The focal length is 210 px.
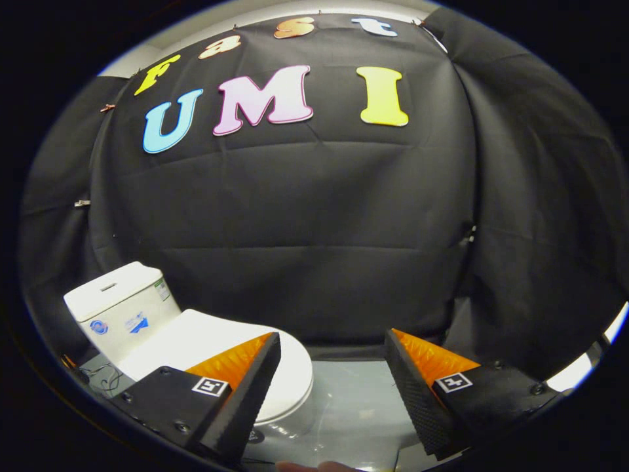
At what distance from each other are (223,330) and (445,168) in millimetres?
854

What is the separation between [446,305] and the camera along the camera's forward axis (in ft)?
2.275

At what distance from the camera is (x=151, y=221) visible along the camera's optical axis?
71.4 cm

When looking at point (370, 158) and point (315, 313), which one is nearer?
point (370, 158)

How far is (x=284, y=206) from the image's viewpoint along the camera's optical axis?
661mm

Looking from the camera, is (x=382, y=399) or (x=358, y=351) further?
(x=358, y=351)

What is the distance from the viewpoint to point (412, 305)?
0.696 metres

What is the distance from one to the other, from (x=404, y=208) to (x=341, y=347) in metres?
0.648

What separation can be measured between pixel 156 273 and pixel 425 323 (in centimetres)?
99.0

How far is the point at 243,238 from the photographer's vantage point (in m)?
0.694

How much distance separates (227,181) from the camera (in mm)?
660

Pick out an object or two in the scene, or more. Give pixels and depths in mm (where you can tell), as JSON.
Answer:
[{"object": "bowl", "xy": [288, 419]}, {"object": "toilet lid", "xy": [216, 337], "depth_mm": 421}, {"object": "pale floor", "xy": [354, 406]}, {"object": "tank", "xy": [121, 308]}]

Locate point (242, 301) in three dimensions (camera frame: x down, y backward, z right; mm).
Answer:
(277, -745, -277)

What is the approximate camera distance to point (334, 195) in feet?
2.104

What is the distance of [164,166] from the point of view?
0.664 metres

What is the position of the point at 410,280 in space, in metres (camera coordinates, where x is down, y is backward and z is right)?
(0.174, -0.675, 0.330)

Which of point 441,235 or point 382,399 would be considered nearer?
point 382,399

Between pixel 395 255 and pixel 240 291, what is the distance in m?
0.568
